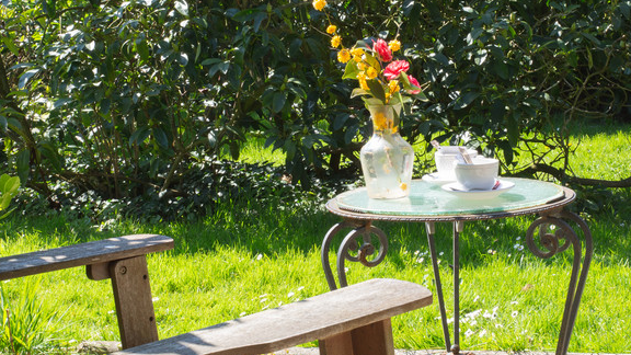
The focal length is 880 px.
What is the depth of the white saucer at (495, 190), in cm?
261.8
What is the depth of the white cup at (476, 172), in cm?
253.3
